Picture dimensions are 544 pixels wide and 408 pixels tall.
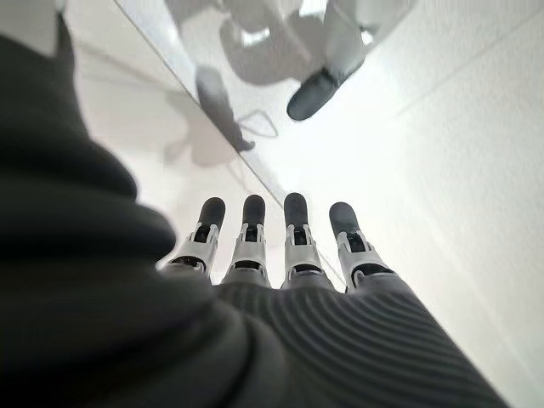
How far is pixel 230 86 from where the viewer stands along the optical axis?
1.789ft

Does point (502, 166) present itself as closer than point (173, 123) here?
No

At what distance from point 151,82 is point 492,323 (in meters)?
0.940

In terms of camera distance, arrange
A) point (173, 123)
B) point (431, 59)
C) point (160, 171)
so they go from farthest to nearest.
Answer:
point (431, 59)
point (173, 123)
point (160, 171)

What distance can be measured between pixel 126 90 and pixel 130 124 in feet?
0.206

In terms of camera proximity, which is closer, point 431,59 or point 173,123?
point 173,123

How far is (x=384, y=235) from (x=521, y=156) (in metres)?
0.307

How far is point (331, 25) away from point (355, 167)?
0.282 meters

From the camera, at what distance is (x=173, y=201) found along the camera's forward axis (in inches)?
9.22

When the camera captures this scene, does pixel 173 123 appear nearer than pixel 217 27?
Yes

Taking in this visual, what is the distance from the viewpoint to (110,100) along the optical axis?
24.5 cm

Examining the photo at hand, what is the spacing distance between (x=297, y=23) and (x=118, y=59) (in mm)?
356

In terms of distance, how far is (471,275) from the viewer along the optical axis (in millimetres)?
602

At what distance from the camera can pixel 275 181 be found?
59.7 cm

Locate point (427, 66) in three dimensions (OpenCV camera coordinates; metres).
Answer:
(0.343, -0.269, 0.482)

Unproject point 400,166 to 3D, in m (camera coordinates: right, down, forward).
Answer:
(0.327, -0.087, 0.548)

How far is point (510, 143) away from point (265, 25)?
0.547 metres

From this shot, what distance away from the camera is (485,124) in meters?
0.498

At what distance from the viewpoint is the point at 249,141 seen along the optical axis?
0.577m

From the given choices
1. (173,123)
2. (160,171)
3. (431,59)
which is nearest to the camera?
(160,171)

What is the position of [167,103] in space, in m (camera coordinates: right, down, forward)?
(-0.120, -0.151, 0.371)

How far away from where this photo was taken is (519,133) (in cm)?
49.2

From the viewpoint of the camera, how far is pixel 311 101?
0.530 meters
